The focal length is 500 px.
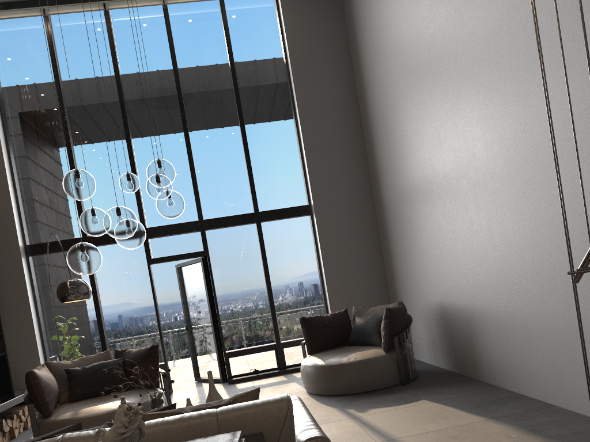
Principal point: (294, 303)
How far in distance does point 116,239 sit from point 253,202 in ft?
13.4

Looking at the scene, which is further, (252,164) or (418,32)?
(252,164)

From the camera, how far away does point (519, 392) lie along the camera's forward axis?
456 cm

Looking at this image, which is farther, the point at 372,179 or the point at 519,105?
the point at 372,179

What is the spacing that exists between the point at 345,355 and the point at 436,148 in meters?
2.48

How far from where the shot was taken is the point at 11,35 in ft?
24.2

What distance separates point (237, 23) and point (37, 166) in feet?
12.2

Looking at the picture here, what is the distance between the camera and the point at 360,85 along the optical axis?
7.52m

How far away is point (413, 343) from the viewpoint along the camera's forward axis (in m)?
7.11

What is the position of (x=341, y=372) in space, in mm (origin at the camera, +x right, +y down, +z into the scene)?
(517, 768, 5556)

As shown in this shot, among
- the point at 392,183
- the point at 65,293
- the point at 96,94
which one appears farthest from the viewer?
the point at 96,94

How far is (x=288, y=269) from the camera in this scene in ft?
26.0

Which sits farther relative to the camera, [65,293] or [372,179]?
[372,179]

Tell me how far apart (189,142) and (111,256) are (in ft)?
6.85

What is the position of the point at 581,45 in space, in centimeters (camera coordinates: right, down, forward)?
(180, -162, 317)

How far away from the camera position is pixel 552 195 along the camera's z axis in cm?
367

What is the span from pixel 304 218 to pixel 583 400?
5.10m

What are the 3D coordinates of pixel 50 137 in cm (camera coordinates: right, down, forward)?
(-361, -245, 746)

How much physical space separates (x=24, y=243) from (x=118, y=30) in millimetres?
3491

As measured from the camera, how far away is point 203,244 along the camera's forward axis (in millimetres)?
7647

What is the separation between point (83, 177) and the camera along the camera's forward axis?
379 cm

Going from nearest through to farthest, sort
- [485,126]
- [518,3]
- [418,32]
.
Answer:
[518,3], [485,126], [418,32]

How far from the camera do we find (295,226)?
793cm
